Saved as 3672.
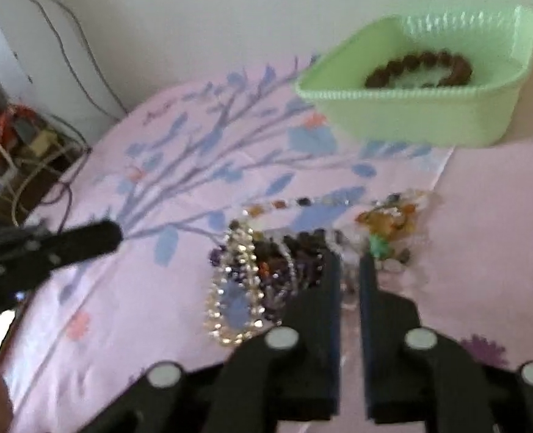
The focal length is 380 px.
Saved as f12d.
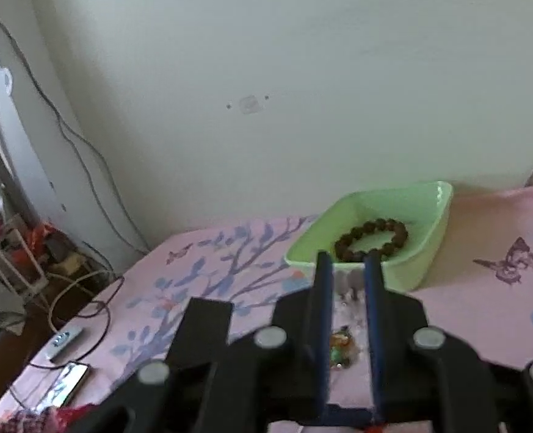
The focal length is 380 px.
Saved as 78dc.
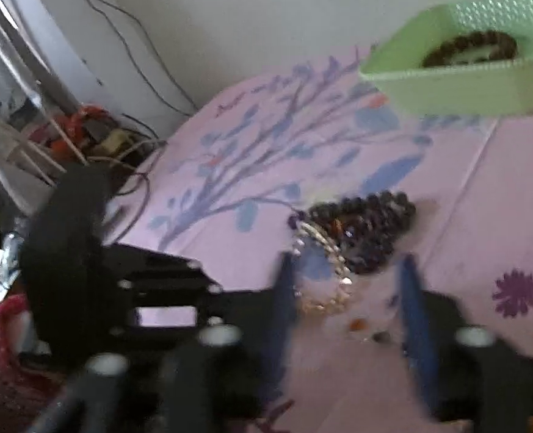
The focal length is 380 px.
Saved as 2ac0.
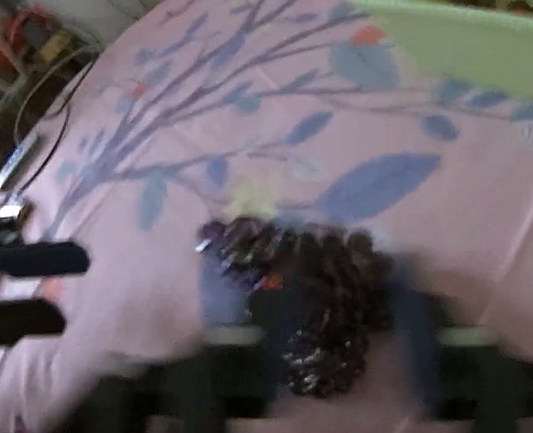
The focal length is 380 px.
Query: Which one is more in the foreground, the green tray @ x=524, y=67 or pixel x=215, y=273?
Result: The green tray @ x=524, y=67
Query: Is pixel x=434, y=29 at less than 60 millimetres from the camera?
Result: No
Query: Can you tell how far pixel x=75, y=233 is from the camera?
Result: ~264 millimetres
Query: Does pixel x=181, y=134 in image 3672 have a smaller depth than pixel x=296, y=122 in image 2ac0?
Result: No
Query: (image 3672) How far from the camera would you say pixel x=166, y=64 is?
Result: ~621 millimetres
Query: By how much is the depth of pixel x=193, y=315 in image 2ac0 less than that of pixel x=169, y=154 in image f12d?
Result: 568 millimetres
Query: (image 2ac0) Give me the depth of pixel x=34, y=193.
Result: ~367 millimetres
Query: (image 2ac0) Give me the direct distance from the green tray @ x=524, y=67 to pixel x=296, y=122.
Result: ~121 millimetres
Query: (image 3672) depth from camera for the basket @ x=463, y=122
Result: ~202 millimetres
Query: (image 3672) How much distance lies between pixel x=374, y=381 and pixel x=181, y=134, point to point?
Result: ~447 millimetres
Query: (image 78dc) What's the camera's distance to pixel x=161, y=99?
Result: ~868 millimetres
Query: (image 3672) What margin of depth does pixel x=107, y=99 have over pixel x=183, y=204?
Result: ~449 millimetres
